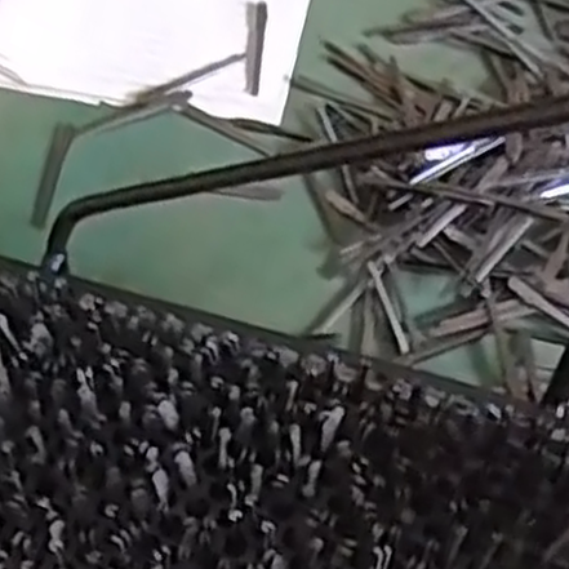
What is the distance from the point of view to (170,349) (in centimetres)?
37.7

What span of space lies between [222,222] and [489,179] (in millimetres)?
133

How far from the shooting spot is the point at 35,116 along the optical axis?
548 mm

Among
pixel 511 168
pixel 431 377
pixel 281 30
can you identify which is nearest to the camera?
pixel 431 377

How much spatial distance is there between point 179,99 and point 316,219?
0.345 feet

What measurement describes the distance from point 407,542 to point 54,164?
28.3 centimetres

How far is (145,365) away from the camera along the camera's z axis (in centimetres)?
37.1

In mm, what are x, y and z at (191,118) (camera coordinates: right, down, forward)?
(-49, -88, 550)

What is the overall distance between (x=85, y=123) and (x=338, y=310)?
0.17 meters

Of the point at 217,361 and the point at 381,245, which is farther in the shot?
the point at 381,245

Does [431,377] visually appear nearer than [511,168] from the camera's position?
Yes

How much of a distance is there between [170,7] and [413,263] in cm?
21.1

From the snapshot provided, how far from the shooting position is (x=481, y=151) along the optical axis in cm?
51.5

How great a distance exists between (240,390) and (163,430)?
3.1 centimetres

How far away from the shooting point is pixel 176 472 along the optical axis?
352 millimetres

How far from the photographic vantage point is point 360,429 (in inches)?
14.13

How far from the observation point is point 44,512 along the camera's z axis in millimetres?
342

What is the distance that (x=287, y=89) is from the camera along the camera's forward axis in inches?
22.16

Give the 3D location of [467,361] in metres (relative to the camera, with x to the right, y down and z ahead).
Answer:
(0.084, 0.035, 0.466)

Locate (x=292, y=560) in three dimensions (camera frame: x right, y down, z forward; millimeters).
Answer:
(3, 95, 348)

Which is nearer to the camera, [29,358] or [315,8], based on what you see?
[29,358]

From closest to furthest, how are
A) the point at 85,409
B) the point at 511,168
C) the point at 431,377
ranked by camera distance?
the point at 85,409
the point at 431,377
the point at 511,168

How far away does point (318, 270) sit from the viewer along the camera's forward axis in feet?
1.64
